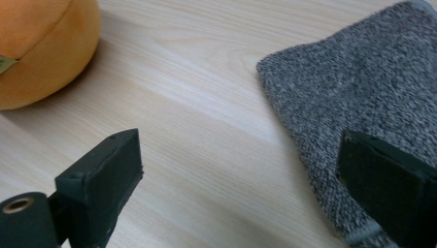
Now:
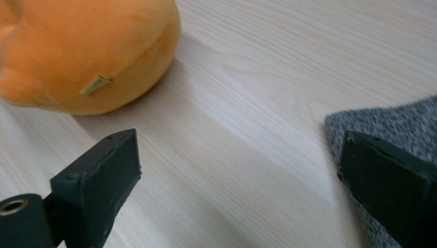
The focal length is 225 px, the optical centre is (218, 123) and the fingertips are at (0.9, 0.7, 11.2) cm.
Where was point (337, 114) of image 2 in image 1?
[265, 58]
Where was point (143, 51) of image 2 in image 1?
[47, 25]
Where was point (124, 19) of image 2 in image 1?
out of view
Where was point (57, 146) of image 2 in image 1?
out of view
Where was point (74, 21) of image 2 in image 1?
out of view
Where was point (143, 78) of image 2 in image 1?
[61, 57]
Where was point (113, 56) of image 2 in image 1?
[12, 32]
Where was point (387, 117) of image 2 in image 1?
[309, 50]
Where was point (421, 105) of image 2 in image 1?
[339, 35]
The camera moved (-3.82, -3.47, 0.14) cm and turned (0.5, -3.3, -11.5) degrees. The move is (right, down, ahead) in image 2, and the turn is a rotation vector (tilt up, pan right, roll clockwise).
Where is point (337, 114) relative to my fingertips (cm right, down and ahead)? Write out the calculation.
Match in image 1: (265, 58)
Lens distortion: small
With the camera's turn undone = (265, 58) rotated by (-0.5, 3.3, 11.5) degrees = (291, 71)
Parallax in x = 291 - 337 = -46 px
Pixels from centre = 291 - 218 = 73 px
Depth = (focal length · move right - pixels from centre · move ahead) / parallax = (225 · (-3.82) - 73 · 0.14) / (-46) = (-859.5 - 10.22) / (-46) = -869.72 / (-46) = 18.9 cm
Right of the camera = (x - centre x) · depth / focal length = (337 - 218) · 18.9 / 225 = 10.0 cm
Down from the camera = (y - centre y) · depth / focal length = (114 - 123) · 18.9 / 225 = -0.8 cm
Offset = (right, down, depth) - fingertips = (10.0, -0.8, 18.9) - (0.9, 0.7, 11.2) = (9.1, -1.5, 7.7) cm
Between the fingers? no
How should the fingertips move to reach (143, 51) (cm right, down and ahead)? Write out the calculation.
Match in image 1: (47, 25)
Lens distortion: small
With the camera's turn undone = (47, 25) rotated by (-0.5, 3.3, 11.5) degrees = (89, 1)
Parallax in x = 89 - 143 = -54 px
Pixels from centre = 89 - 218 = -129 px
Depth = (focal length · move right - pixels from centre · move ahead) / parallax = (225 · (-3.82) - (-129) · 0.14) / (-54) = (-859.5 - (-18.06)) / (-54) = -841.44 / (-54) = 15.6 cm
Right of the camera = (x - centre x) · depth / focal length = (143 - 218) · 15.6 / 225 = -5.2 cm
Down from the camera = (y - centre y) · depth / focal length = (51 - 123) · 15.6 / 225 = -5.0 cm
Offset = (right, down, depth) - fingertips = (-5.2, -5.0, 15.6) - (0.9, 0.7, 11.2) = (-6.1, -5.7, 4.4) cm
Between the fingers? no
